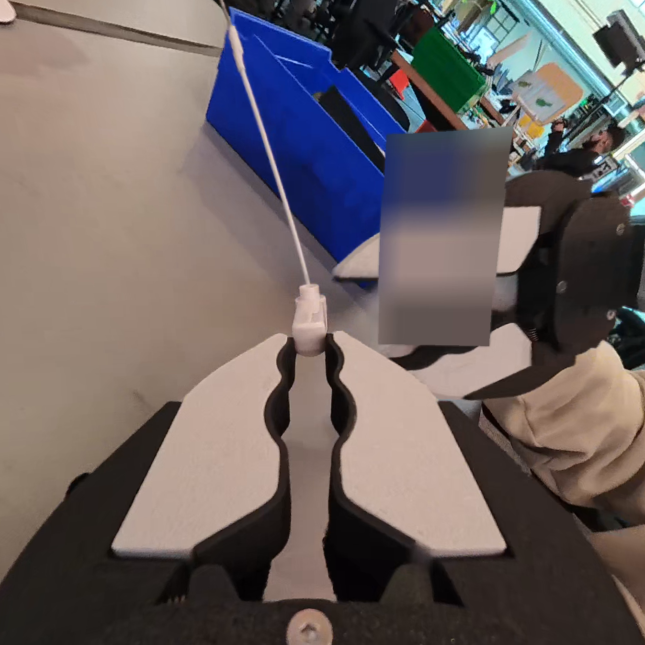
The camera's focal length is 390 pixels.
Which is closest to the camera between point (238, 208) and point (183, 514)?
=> Point (183, 514).
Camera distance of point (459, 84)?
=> I'd estimate 158.0 cm.
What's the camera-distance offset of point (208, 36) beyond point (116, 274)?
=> Something like 36.8 cm.
